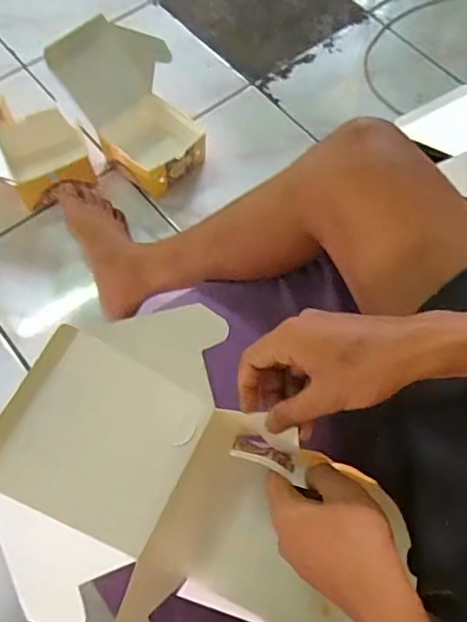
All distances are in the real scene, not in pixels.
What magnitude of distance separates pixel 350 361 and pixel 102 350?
179mm

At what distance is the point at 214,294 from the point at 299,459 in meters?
0.223

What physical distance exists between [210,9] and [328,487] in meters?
1.019

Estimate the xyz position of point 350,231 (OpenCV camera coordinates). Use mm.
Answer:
(106, -72, 493)

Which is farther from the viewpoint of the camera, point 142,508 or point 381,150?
point 381,150

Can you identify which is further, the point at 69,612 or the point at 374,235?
the point at 374,235

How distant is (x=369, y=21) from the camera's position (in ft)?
3.550

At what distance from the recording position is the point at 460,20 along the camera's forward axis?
107.4 cm

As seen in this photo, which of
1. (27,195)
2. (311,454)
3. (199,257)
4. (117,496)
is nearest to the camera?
(117,496)

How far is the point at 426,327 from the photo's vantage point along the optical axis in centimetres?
35.0

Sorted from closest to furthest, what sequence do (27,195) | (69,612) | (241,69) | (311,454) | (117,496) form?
1. (69,612)
2. (117,496)
3. (311,454)
4. (27,195)
5. (241,69)

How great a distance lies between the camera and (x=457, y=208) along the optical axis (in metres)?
0.462

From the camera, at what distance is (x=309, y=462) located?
0.437 meters

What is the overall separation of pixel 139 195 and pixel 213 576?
2.093 feet

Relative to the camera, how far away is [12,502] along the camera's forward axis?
360 millimetres

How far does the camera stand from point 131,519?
0.387 meters

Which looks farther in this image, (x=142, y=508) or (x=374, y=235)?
(x=374, y=235)

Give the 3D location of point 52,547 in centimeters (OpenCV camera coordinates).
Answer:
(-11.8, 15.4, 35.6)

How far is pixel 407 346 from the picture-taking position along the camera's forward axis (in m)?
0.348

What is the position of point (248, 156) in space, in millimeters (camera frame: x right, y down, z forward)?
(26, -265, 943)

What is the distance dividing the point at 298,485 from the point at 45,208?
65.8 centimetres

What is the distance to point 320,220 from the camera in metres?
0.509

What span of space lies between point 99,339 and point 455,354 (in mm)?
247
